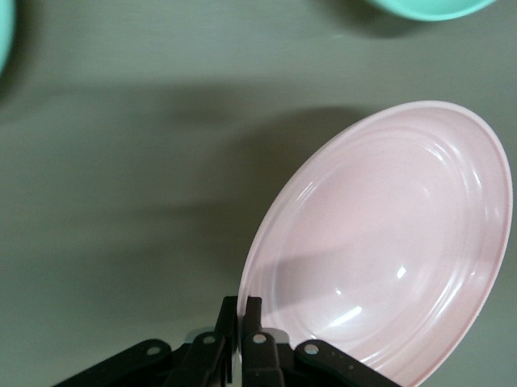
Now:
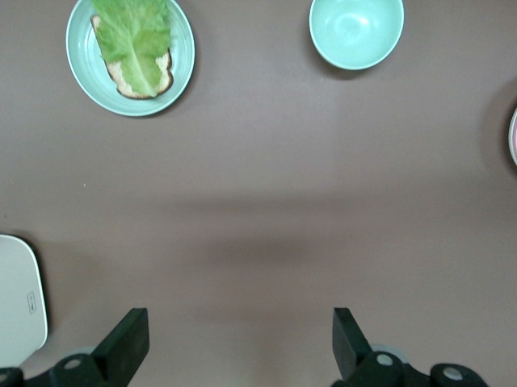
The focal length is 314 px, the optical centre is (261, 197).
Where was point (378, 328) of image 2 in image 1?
out of view
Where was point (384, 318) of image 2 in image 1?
out of view
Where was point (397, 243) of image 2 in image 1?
hidden
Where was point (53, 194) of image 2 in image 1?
out of view
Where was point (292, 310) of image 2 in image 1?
out of view
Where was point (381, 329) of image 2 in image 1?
out of view
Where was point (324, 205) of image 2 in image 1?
hidden
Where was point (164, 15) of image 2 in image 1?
out of view
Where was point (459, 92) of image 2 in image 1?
out of view
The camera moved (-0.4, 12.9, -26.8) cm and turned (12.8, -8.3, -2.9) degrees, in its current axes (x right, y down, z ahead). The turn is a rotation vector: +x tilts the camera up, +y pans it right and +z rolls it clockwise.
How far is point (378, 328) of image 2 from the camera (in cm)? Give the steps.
Match in image 1: out of view, so can't triangulate
Depth ≈ 58.8 cm
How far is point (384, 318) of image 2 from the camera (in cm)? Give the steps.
Match in image 1: out of view, so can't triangulate
Depth ≈ 58.4 cm
